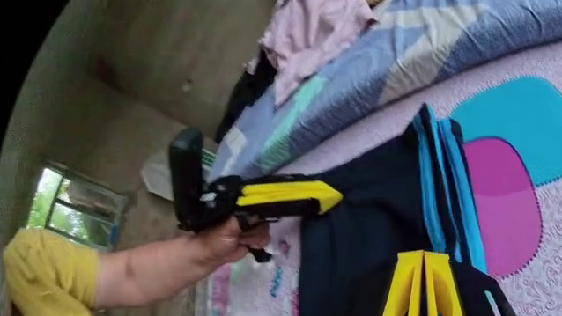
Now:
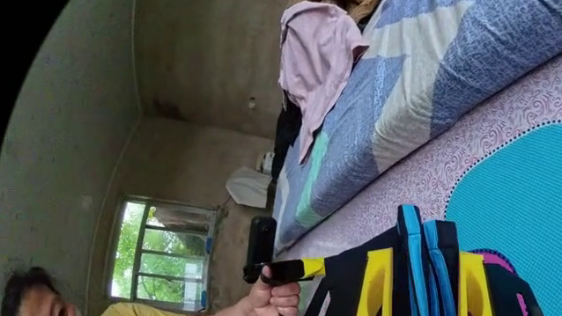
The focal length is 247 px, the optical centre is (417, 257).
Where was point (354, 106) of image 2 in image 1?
[366, 53]
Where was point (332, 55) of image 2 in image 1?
[338, 22]
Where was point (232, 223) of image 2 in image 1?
[139, 214]
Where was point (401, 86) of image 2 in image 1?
[426, 39]
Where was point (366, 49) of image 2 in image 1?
[376, 23]
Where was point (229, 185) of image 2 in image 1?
[144, 169]
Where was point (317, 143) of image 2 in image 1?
[305, 87]
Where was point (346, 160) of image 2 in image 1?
[355, 85]
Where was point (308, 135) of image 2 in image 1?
[292, 83]
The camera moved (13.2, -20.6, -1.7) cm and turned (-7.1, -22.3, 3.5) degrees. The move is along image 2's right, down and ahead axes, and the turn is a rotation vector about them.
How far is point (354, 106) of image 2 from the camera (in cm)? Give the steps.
Same point in image 1: (366, 53)
Lens distortion: too large to triangulate
Depth by eye: about 39.8 cm
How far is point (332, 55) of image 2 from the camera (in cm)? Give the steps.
Same point in image 1: (338, 22)
Lens distortion: too large to triangulate
Depth by eye: about 47.5 cm
